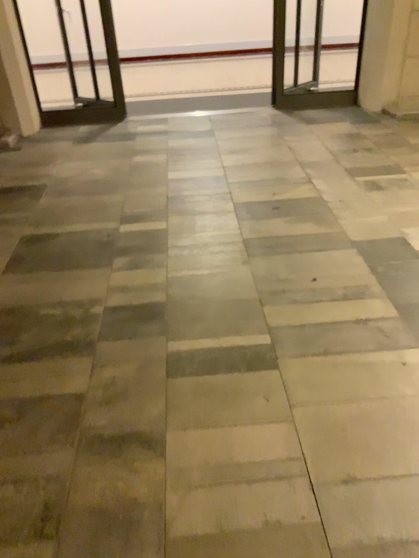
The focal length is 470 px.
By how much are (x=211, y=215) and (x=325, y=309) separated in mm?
1131

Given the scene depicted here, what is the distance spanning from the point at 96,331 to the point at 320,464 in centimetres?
111

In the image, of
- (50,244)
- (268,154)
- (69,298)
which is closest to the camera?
(69,298)

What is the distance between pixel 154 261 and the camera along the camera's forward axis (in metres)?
2.57

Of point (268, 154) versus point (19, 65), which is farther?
point (19, 65)

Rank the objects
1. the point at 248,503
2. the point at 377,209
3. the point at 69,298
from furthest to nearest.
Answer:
1. the point at 377,209
2. the point at 69,298
3. the point at 248,503

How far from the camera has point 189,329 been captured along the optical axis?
208 centimetres

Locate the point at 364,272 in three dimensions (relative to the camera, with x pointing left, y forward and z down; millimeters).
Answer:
(-800, 2398, -3)

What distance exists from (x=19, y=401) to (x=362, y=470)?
4.09 feet

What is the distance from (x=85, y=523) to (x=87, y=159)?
128 inches

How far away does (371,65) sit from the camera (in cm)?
477

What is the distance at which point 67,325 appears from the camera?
215 cm

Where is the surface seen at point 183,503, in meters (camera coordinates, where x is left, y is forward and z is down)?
(0.08, 1.41, 0.70)

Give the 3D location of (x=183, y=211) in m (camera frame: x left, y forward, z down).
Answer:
(0.17, 3.07, -0.41)

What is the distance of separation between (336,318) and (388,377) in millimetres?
380

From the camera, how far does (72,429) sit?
5.43 ft

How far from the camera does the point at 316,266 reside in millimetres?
2469

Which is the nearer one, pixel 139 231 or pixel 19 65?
pixel 139 231

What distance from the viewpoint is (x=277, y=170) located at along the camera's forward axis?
143 inches

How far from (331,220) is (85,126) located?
9.94 feet

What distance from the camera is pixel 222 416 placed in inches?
66.0

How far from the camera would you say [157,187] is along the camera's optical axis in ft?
11.2

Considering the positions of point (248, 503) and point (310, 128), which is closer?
point (248, 503)
